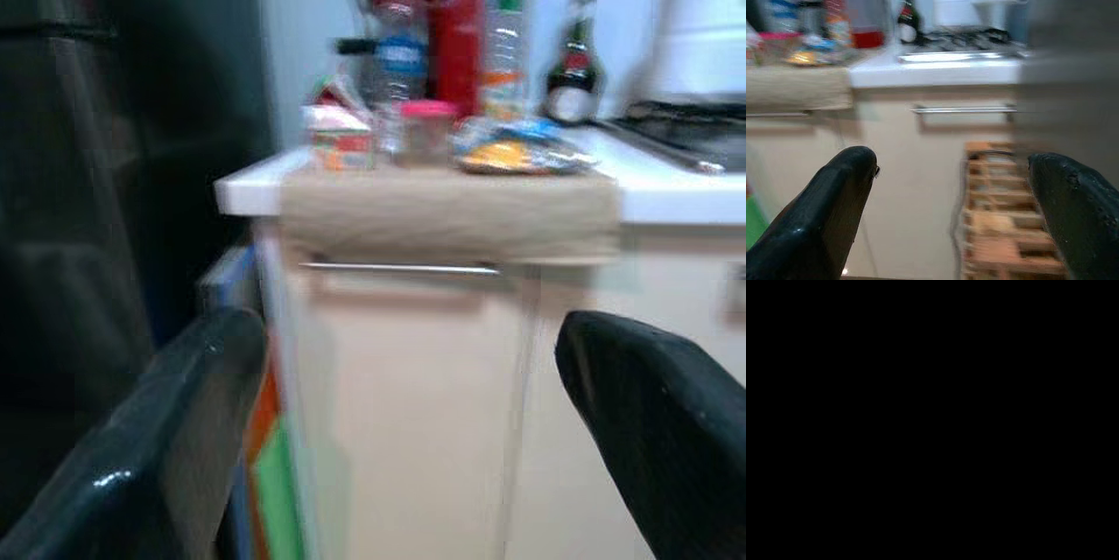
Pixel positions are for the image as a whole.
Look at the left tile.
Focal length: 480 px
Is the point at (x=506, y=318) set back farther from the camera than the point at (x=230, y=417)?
yes
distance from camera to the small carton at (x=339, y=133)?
525 mm
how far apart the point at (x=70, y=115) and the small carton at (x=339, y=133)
279 mm
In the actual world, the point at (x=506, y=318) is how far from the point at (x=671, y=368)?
475 mm
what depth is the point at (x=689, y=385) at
65 mm
